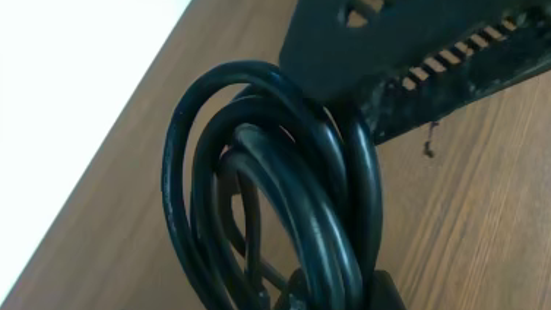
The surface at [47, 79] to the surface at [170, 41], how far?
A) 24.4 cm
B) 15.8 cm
B)
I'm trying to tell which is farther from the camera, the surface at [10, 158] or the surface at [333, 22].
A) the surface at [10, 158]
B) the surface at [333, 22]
A)
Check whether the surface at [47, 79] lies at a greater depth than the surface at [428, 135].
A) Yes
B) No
A)
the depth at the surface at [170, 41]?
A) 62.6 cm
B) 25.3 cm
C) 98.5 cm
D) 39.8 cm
A)
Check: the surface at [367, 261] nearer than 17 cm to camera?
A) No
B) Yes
B)
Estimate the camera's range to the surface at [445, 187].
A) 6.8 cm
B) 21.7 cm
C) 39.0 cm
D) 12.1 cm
C)
